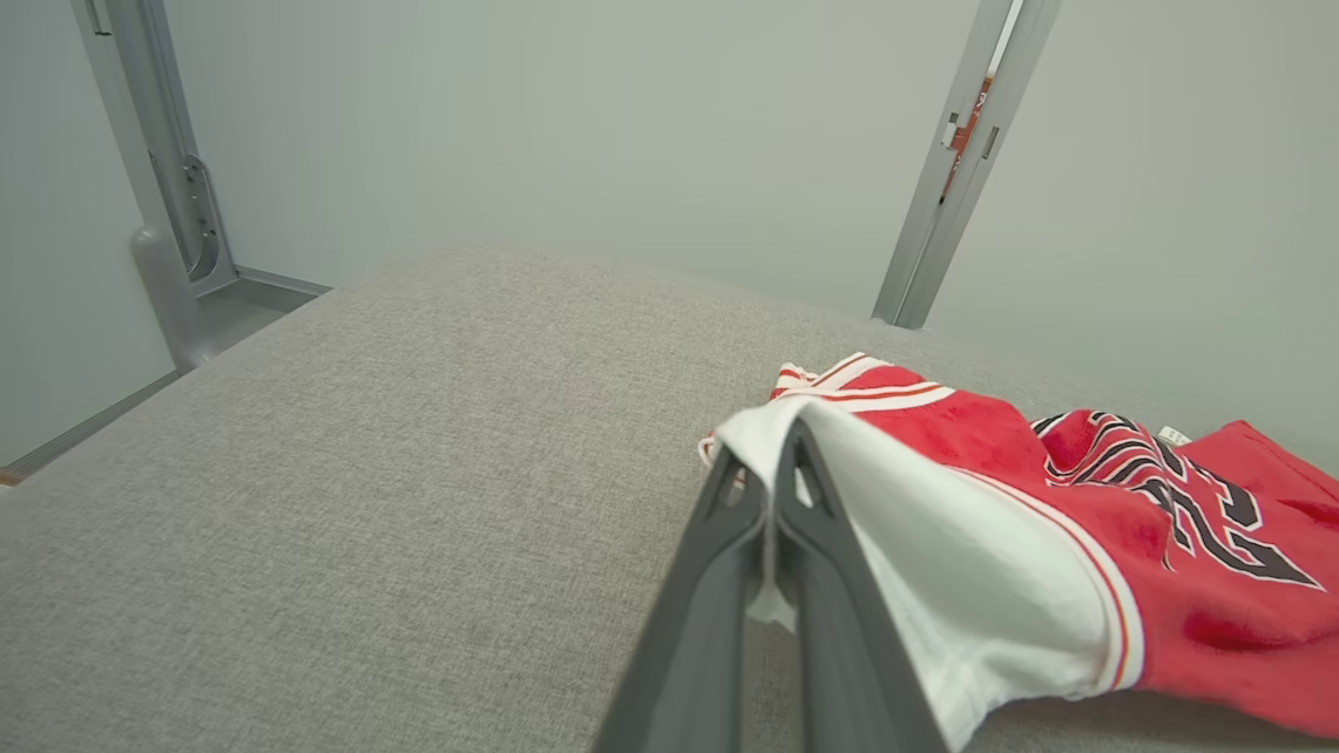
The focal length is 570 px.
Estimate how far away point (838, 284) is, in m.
0.767
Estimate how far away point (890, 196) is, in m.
0.698
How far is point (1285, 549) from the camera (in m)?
0.275
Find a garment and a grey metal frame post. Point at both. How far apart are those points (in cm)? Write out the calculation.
Garment: pixel (1066, 614), depth: about 13.7 cm
Grey metal frame post: pixel (941, 209), depth: about 69.9 cm
Difference in the image plane: about 33.0 cm
Depth difference = 69.9 - 13.7 = 56.2 cm
Straight-line distance = sqrt(difference in the image plane^2 + depth difference^2) = sqrt(33.0^2 + 56.2^2) = 65.2 cm
